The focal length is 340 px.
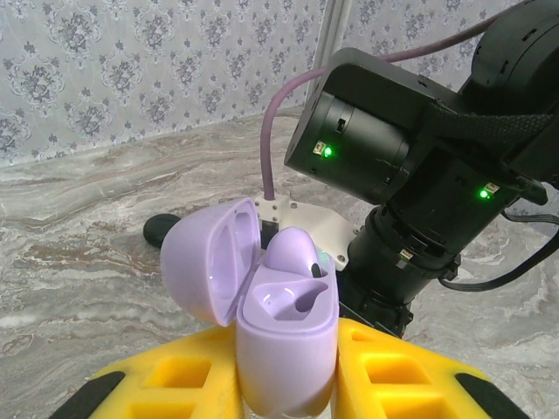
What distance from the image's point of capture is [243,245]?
0.088 metres

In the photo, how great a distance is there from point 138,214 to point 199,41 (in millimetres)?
347

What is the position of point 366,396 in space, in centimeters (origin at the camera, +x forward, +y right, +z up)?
(5.5, 1.3, -3.0)

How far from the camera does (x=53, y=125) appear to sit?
50.6 cm

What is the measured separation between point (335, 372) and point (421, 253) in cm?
15.2

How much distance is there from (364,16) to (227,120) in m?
0.381

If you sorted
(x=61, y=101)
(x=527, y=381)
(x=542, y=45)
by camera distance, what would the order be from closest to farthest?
(x=542, y=45)
(x=527, y=381)
(x=61, y=101)

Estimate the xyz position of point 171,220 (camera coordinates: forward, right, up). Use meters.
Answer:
(0.414, -0.136, -0.013)

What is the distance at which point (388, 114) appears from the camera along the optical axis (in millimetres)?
168

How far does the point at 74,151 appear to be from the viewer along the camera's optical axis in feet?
1.795

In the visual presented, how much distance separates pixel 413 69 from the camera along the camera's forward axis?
71.3cm

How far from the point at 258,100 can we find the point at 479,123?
2.221 feet

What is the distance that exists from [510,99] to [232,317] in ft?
0.505

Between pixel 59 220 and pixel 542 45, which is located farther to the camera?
pixel 59 220

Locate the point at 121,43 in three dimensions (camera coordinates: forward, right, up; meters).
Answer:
(0.514, -0.245, 0.253)

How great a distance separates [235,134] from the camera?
66.4 cm

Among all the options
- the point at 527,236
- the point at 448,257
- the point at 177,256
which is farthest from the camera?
the point at 527,236

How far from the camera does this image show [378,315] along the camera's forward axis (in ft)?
0.716

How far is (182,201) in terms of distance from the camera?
478 millimetres

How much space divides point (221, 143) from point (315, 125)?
482 millimetres

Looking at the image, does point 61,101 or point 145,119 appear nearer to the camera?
point 61,101

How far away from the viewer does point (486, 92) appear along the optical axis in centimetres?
17.0

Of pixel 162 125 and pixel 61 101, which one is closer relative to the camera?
pixel 61 101
